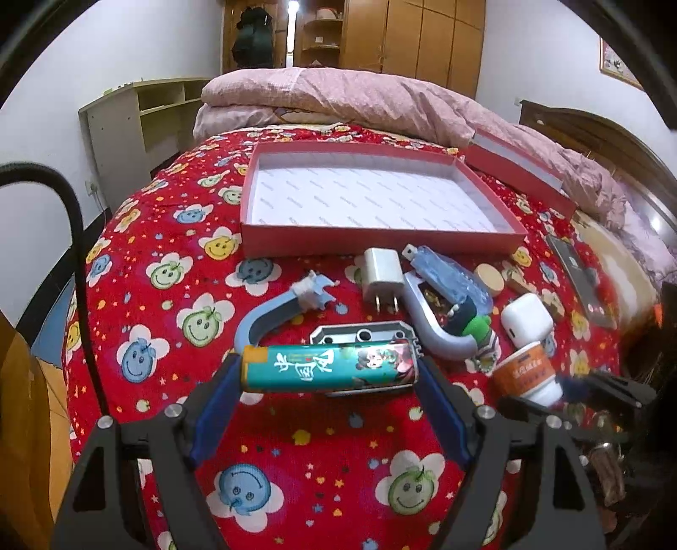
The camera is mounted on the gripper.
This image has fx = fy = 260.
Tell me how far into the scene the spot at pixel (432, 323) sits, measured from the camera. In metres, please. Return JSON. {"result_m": 0.150}
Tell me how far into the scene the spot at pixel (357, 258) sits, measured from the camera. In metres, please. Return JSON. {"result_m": 0.203}
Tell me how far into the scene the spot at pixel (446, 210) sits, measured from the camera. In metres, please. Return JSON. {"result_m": 0.264}
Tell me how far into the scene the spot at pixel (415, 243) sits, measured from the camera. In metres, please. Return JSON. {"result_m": 0.196}
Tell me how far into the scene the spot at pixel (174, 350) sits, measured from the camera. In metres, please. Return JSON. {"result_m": 0.141}
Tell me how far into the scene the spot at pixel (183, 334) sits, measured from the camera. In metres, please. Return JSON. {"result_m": 0.149}
